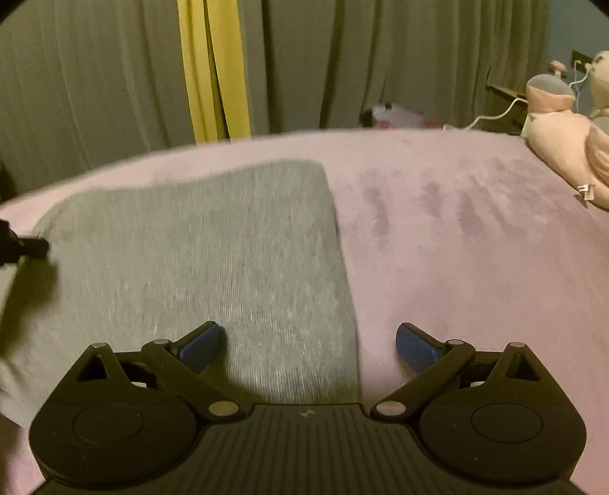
est. distance the pink bed near (475,267) to the yellow strip near (230,75):
106.1 centimeters
the spot at (511,172) distance from viewpoint:
33.2 centimeters
the pink bed near (475,267) depth value:
21.9 centimeters
